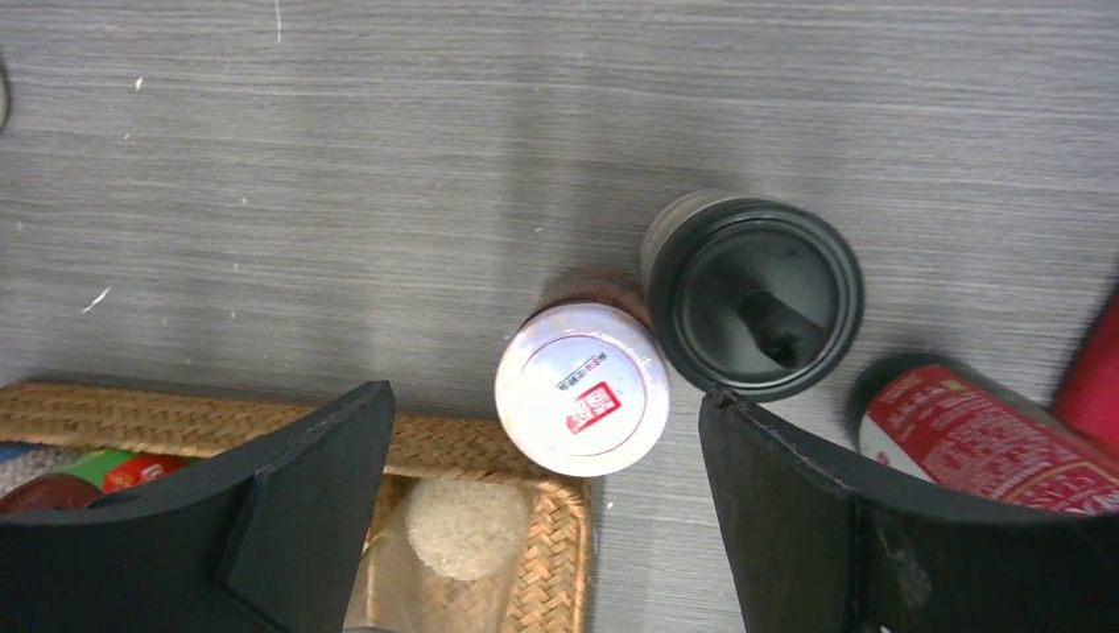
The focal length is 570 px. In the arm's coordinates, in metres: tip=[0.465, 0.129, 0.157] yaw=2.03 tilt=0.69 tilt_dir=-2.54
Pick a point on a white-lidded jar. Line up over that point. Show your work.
White-lidded jar: pixel (581, 383)
Where the gripper would land: (559, 351)
Gap right in the picture ~ 0.008 m
Gap up in the picture ~ -0.012 m
Picture right, in the arm's axes = (cos(yaw), sin(yaw)) = (cos(2.03), sin(2.03)) = (-0.443, 0.896)
Picture up, in the arm's axes = (-sin(yaw), cos(yaw)) = (-0.896, -0.443)
Move = gap right * picture right + gap up * picture up = 0.008 * (-0.443, 0.896) + (-0.012) * (-0.896, -0.443) = (0.007, 0.012) m
Target = tip + move = (0.465, 0.129) + (0.007, 0.012) = (0.472, 0.141) m
Distance to move = sqrt(0.007**2 + 0.012**2) = 0.014 m
Lined up already (within 0.02 m)? 0.014 < 0.02, so yes
